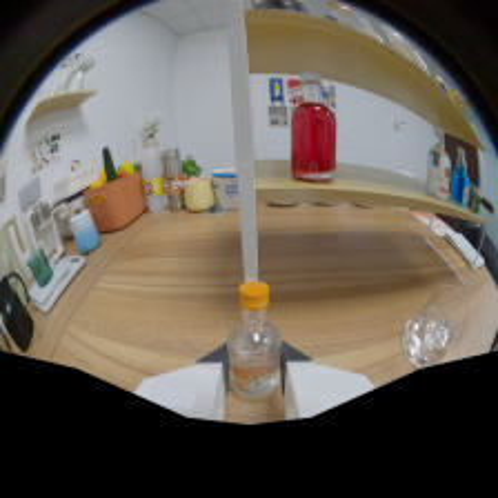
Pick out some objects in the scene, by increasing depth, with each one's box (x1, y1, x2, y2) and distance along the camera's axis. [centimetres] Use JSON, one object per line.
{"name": "red liquid bottle", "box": [291, 73, 336, 182], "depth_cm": 11.5}
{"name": "orange storage basket", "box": [82, 171, 147, 233], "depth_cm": 45.1}
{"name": "white plastic container", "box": [211, 169, 240, 211], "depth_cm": 49.6}
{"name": "white plastic container", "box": [142, 147, 167, 211], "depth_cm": 50.0}
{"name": "cream yellow mug", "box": [185, 178, 216, 211], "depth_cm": 52.5}

